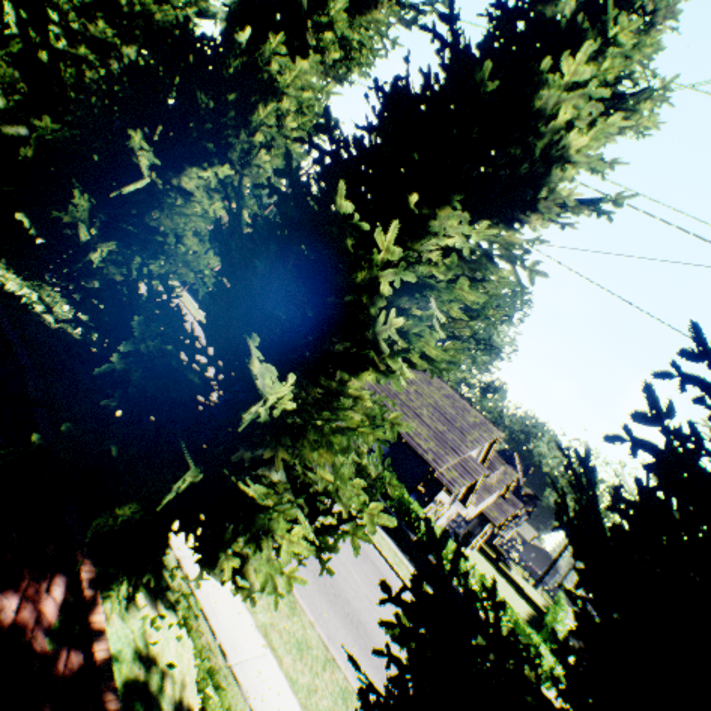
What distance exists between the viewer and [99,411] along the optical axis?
5252mm

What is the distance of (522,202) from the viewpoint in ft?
19.5

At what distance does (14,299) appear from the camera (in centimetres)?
695

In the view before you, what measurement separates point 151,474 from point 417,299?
385 centimetres

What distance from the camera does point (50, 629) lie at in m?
4.30

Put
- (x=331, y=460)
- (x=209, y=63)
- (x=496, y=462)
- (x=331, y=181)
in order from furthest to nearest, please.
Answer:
(x=496, y=462), (x=209, y=63), (x=331, y=181), (x=331, y=460)

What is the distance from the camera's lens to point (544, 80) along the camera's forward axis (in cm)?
494

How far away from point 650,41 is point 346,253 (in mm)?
5246

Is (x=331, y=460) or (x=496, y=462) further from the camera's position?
(x=496, y=462)

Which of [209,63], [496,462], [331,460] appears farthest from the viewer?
[496,462]

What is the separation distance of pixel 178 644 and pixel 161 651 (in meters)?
0.36

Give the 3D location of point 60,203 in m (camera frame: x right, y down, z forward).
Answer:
(-4.93, -2.56, 7.88)

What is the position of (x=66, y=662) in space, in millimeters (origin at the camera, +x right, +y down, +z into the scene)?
(-2365, 2487, 4257)

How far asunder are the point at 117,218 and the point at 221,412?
5.26 metres

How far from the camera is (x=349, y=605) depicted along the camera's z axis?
12.4 m

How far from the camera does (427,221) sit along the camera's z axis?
587 cm

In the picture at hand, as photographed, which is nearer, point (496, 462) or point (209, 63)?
point (209, 63)

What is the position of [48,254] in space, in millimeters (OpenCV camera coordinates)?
(-5999, -1997, 9324)

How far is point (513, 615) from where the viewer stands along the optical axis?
66.1 feet

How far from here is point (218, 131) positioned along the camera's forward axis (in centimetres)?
885

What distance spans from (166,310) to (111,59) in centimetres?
1097

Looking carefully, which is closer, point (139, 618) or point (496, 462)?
point (139, 618)

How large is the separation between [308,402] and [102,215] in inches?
234
